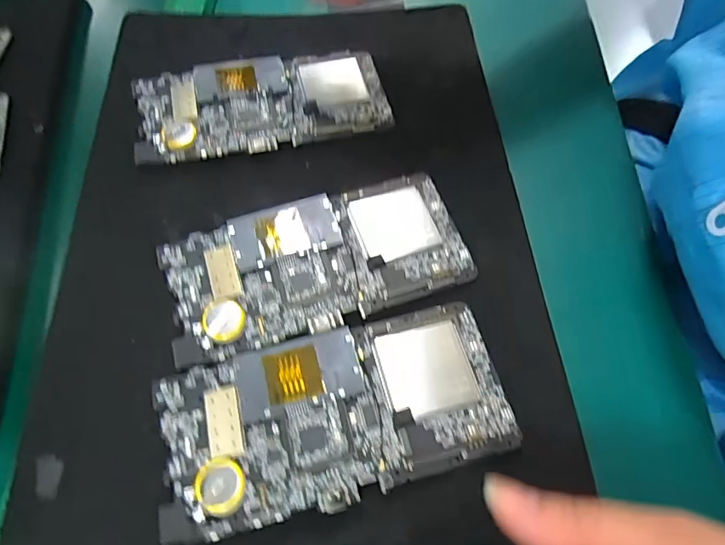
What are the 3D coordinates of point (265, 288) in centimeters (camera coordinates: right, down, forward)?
(-5.0, 0.8, 24.4)

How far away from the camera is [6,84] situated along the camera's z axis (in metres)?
0.319

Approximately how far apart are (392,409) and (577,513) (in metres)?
0.085

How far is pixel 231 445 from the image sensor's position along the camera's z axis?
20.6 cm

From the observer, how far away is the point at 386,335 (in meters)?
0.231

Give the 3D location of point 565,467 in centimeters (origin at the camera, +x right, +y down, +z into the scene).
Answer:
(9.4, 9.0, 22.0)

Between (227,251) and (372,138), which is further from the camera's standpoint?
(372,138)

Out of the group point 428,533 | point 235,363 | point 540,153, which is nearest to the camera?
point 428,533

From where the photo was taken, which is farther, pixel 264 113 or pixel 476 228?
pixel 264 113

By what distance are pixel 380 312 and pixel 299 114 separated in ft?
0.466

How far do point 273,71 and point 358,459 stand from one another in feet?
0.797

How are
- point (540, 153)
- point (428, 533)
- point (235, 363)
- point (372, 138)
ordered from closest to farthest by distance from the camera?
point (428, 533)
point (235, 363)
point (372, 138)
point (540, 153)

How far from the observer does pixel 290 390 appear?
0.219 meters

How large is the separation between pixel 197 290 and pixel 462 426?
0.145m

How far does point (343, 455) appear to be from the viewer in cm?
20.8

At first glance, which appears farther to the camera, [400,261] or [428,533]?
[400,261]

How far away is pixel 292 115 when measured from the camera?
0.298 m

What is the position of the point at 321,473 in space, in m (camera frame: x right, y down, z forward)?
(-0.018, 0.086, 0.204)

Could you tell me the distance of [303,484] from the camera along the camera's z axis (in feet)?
0.663

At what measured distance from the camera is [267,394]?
8.55 inches

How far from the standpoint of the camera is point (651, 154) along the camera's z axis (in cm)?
31.4

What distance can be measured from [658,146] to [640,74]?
0.078 metres

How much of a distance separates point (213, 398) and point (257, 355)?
1.08 inches
